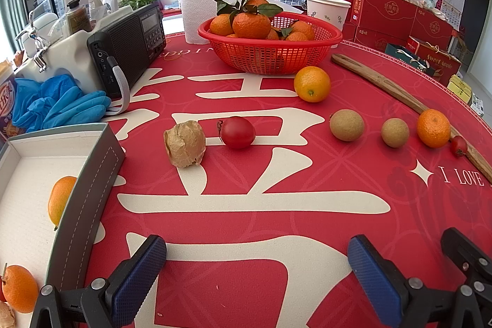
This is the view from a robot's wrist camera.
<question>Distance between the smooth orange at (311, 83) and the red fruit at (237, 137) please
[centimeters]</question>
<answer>Estimated: 8.1 centimetres.</answer>
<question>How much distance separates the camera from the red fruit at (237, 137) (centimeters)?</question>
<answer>It's roughly 14.0 centimetres from the lens.</answer>
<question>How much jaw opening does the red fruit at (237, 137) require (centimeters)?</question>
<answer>Just about 2.4 centimetres.</answer>
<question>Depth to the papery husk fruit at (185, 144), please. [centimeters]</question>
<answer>Close to 12.7 centimetres.</answer>
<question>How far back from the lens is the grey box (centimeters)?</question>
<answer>Estimated at 10.1 centimetres.</answer>
